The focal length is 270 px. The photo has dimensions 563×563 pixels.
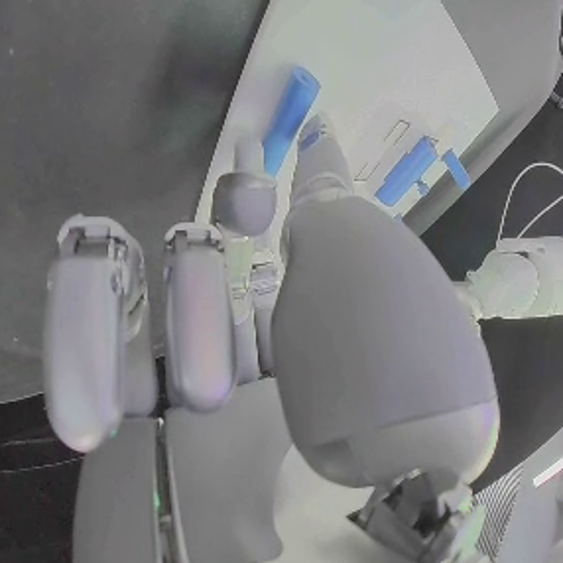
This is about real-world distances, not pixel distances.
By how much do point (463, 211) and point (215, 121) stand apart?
80.1cm

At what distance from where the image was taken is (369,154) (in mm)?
180

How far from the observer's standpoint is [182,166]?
126mm

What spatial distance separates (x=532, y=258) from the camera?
32.5 centimetres

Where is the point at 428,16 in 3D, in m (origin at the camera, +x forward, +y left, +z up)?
(0.103, -0.084, 0.119)

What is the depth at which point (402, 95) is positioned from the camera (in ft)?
0.496

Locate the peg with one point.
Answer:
(288, 115)

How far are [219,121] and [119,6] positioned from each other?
6.4 cm

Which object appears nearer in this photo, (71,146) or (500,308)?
(71,146)

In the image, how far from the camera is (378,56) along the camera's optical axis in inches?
4.57

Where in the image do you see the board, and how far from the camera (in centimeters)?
[371,40], 10.6 centimeters

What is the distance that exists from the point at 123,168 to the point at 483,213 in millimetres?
842

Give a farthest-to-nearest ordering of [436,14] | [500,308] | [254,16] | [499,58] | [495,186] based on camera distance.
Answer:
[495,186] → [500,308] → [499,58] → [436,14] → [254,16]

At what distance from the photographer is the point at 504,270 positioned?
0.338 meters

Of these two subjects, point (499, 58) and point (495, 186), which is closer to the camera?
point (499, 58)

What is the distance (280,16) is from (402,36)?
0.079m

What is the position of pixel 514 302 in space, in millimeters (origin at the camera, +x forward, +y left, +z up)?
(332, -376, -46)

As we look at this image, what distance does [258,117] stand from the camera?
0.121 meters

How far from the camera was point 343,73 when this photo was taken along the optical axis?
11.8 centimetres
